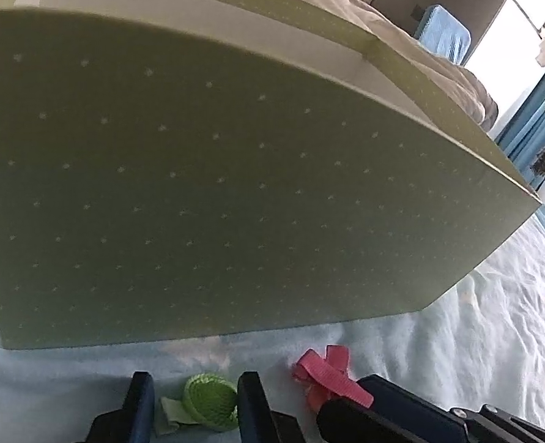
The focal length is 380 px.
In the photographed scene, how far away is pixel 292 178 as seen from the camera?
0.083 metres

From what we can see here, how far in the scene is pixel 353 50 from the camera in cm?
26.1

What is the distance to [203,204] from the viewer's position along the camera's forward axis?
79mm

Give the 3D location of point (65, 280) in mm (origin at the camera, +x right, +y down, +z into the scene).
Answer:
(-50, 13, 80)

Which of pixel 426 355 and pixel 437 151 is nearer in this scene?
pixel 437 151

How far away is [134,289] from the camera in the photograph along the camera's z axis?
0.093 m

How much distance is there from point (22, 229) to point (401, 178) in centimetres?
9.2

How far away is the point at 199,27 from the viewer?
0.208 metres

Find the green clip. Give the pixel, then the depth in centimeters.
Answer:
[208,402], 11.0 centimeters

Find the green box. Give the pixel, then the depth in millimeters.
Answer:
(199, 202), 78 millimeters

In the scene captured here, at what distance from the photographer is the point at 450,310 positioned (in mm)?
246

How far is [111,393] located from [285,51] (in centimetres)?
23.0

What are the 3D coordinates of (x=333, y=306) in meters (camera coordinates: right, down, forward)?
(0.026, 0.034, 0.153)

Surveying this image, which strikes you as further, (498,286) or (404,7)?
(404,7)

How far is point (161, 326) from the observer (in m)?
0.113

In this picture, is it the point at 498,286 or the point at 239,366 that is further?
the point at 498,286

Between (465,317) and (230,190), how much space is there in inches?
9.62

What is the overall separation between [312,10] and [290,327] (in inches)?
7.82

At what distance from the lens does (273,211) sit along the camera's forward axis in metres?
0.089
